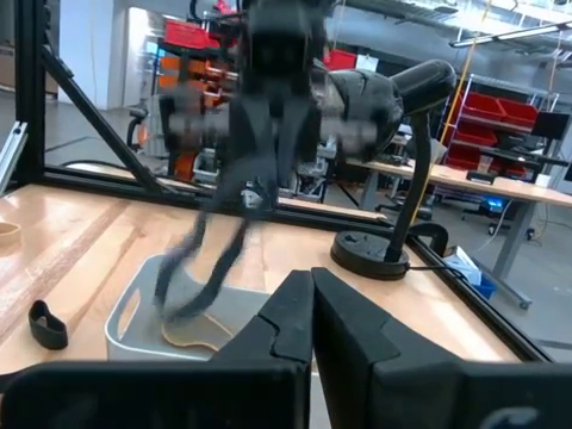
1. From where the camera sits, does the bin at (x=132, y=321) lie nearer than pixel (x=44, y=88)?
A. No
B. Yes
B. Yes
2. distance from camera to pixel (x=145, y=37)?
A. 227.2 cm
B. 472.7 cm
B. 472.7 cm
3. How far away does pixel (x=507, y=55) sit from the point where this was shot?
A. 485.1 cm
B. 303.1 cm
A. 485.1 cm
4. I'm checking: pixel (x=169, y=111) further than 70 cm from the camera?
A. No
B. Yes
A. No
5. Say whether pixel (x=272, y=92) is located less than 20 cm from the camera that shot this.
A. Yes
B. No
B. No
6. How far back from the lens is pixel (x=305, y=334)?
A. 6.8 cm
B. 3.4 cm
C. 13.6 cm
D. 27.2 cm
A. 6.8 cm
